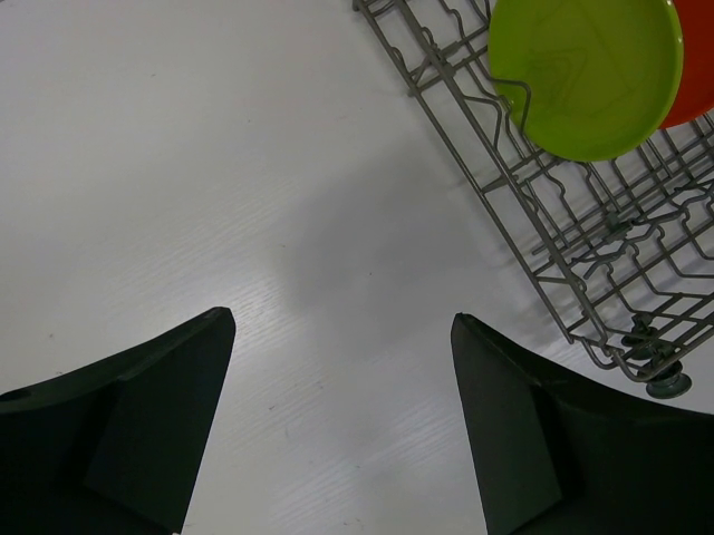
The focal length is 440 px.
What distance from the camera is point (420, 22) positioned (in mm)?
375

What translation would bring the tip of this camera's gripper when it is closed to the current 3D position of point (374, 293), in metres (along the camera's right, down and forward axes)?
(0.021, 0.002, 0.223)

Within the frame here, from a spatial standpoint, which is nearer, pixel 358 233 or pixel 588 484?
pixel 588 484

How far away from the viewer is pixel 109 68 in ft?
1.169

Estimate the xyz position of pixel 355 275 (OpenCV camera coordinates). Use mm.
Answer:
(-1, 4, 371)

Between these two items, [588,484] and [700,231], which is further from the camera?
[700,231]

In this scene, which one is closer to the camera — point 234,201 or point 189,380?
point 189,380

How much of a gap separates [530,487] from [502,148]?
1.148 ft

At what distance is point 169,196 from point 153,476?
31.0cm

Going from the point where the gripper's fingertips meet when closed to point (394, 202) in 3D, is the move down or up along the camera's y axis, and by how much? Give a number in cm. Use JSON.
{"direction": "up", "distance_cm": 7.6}

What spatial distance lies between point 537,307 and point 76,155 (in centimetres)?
41.5

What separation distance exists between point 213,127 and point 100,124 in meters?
0.091

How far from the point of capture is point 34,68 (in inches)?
13.85

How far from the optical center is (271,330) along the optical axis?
37.4 cm

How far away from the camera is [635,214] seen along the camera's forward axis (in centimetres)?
39.4

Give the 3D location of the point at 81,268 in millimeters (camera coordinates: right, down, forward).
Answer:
(-228, -3, 361)

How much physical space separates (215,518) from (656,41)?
47.8 cm

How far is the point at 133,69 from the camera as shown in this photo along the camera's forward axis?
358mm

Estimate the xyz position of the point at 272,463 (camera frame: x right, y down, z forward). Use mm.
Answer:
(-73, 167, 380)

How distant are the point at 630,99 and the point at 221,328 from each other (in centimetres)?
29.8

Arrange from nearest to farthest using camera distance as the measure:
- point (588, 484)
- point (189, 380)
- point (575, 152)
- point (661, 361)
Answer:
point (588, 484) < point (189, 380) < point (661, 361) < point (575, 152)

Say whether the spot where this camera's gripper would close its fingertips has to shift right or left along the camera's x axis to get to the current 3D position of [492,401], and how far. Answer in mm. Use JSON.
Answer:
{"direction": "right", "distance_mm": 39}

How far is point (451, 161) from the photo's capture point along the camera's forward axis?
0.382m

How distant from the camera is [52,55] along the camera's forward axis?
352 mm

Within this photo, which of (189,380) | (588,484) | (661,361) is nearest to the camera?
(588,484)

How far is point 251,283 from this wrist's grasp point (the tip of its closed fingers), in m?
0.237

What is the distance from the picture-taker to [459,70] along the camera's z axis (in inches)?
14.94
